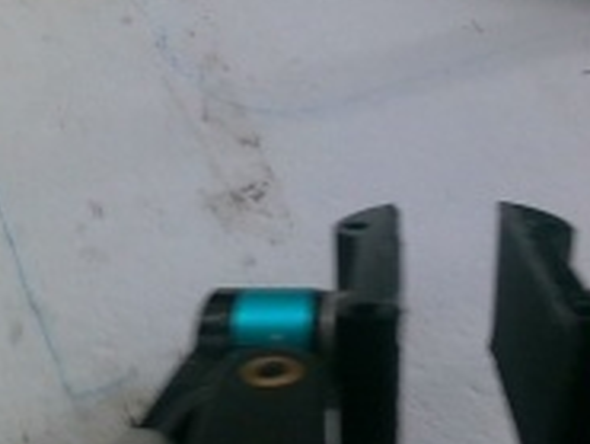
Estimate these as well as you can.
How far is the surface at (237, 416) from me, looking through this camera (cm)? 6.7 cm
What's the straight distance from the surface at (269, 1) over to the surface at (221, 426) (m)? 0.171 m
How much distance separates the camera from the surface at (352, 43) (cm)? 20.5 cm
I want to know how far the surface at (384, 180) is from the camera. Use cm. 17.6 cm
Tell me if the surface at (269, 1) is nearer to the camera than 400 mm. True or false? True
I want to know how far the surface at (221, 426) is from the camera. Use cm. 6.5 cm
